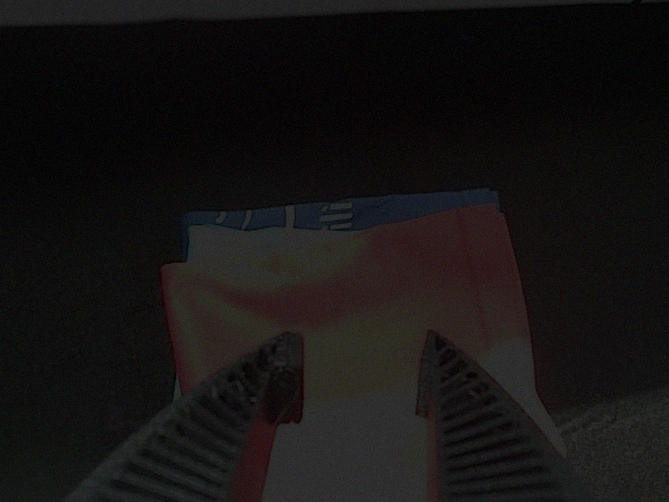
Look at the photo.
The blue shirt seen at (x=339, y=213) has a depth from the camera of 33.3 cm.
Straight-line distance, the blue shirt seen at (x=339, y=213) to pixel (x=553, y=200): 14.8 cm.
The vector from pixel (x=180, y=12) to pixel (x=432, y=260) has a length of 23.8 cm.
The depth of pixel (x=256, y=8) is 40.1 cm.
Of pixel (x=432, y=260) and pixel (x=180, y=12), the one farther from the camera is pixel (x=180, y=12).
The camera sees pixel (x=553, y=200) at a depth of 38.2 cm.
